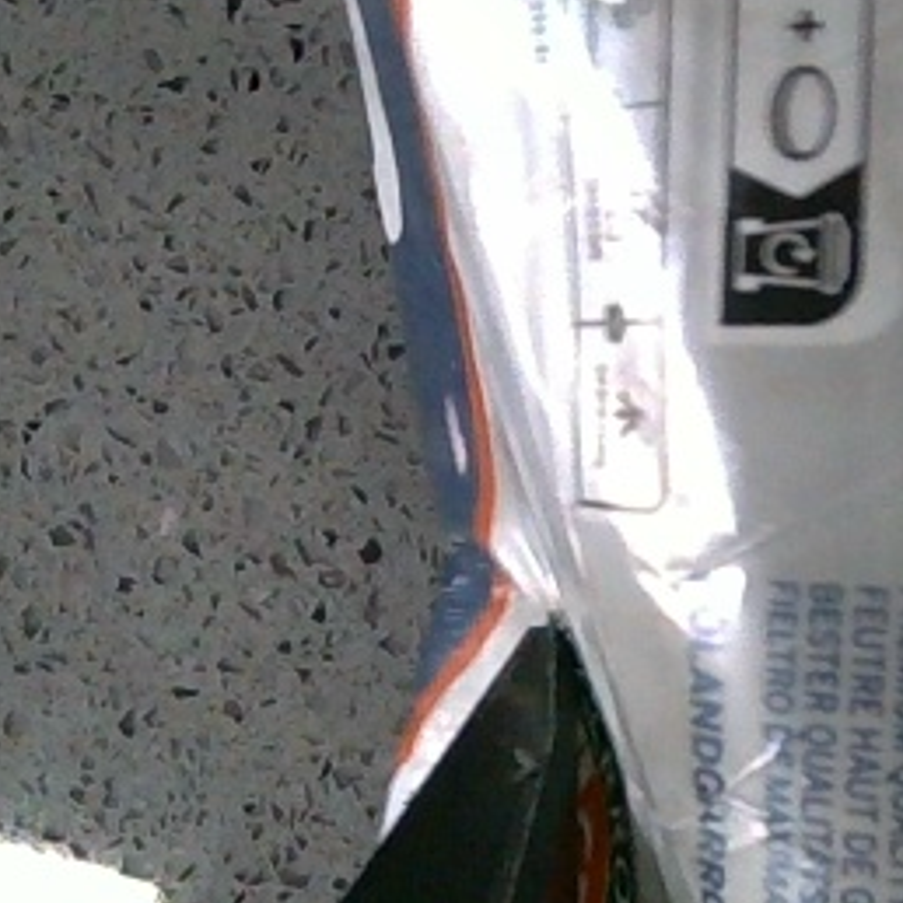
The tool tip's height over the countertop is 4.4cm.
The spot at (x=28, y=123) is 0.0cm above the countertop.
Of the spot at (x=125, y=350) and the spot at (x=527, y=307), the spot at (x=125, y=350) is lower.
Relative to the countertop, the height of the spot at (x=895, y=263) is 8.1cm.
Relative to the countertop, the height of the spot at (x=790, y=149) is 8.1cm.
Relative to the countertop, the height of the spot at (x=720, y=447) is 7.9cm.
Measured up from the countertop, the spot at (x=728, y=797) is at 7.8cm.
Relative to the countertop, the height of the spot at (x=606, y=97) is 7.9cm.
